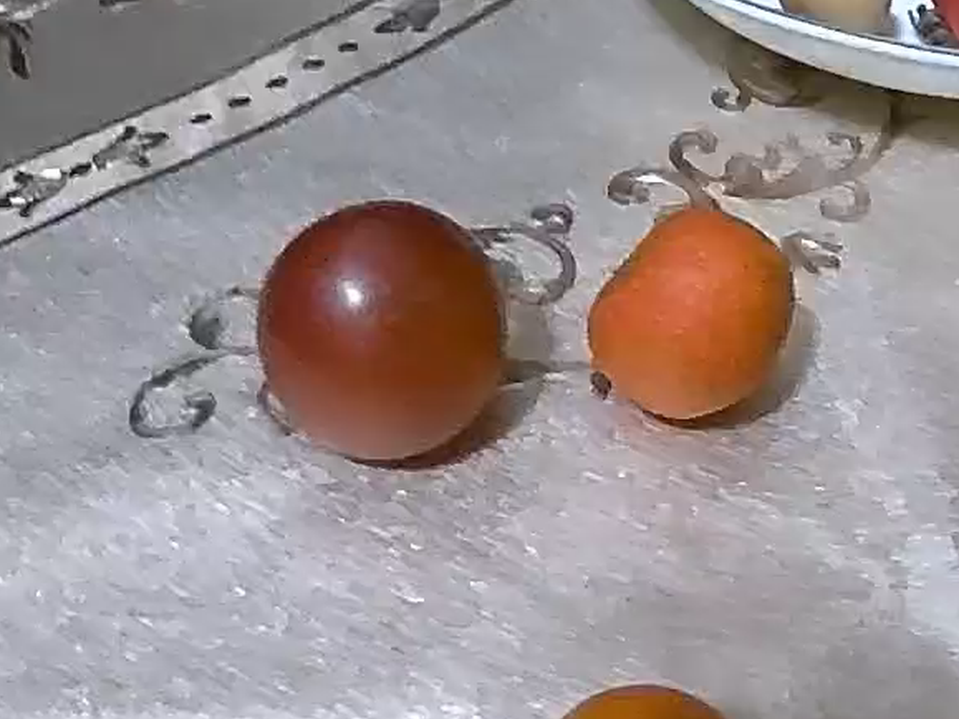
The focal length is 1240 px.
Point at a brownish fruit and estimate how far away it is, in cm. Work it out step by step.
Position in the image: (385, 304)
Opposite edges: (380, 202), (380, 461)
Apparent size = 461 − 202 = 259 px
Actual size ≈ 4.1 cm
Depth = focal length × actual size / apparent size = 1240 × 4.1 / 259 = 19.6 cm
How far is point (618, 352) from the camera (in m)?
0.194
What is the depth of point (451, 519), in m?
0.197
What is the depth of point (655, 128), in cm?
26.0
